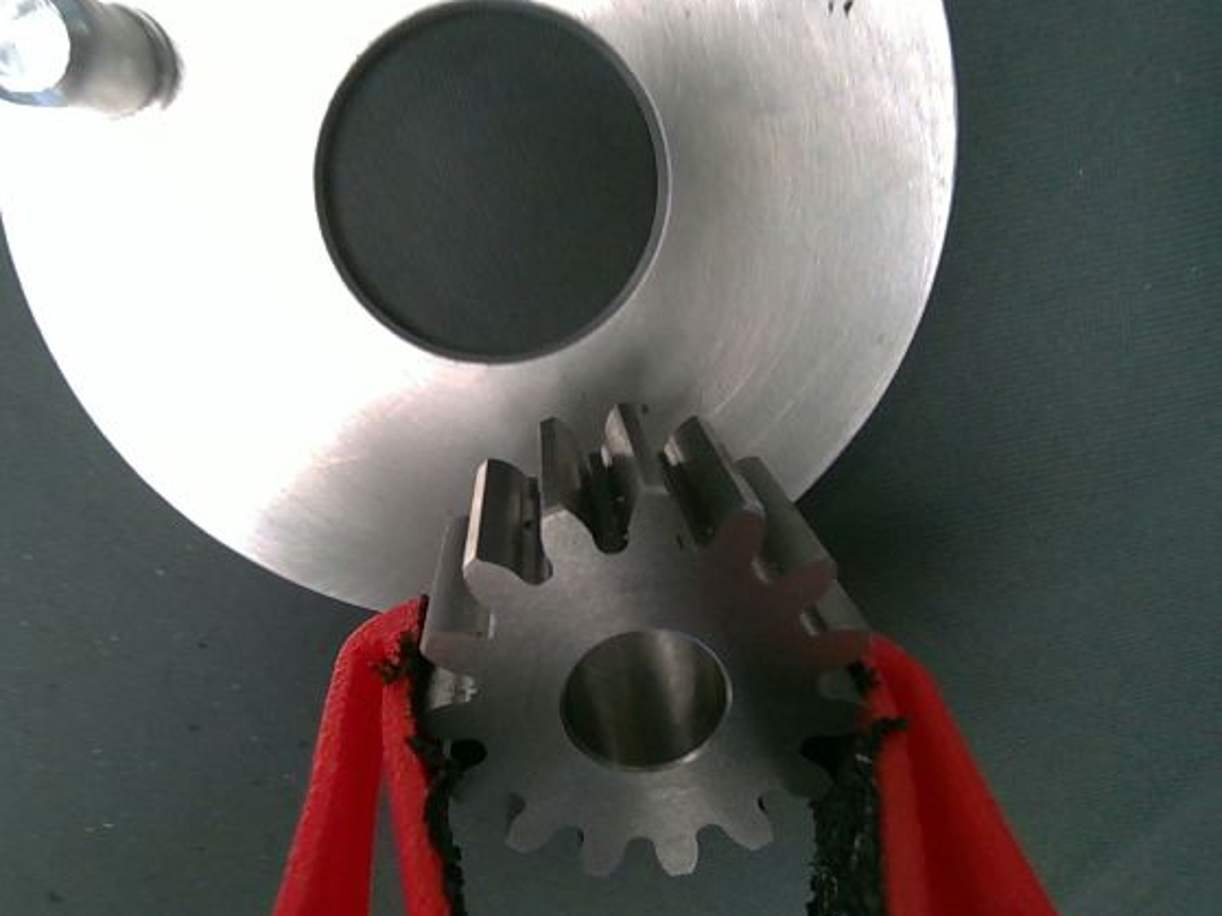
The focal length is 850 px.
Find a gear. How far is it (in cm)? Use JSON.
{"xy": [713, 624], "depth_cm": 7.5}
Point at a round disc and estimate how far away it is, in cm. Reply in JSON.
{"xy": [300, 427], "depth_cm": 12.7}
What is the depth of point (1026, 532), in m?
0.151
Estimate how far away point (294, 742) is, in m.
0.150
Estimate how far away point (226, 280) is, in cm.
12.0
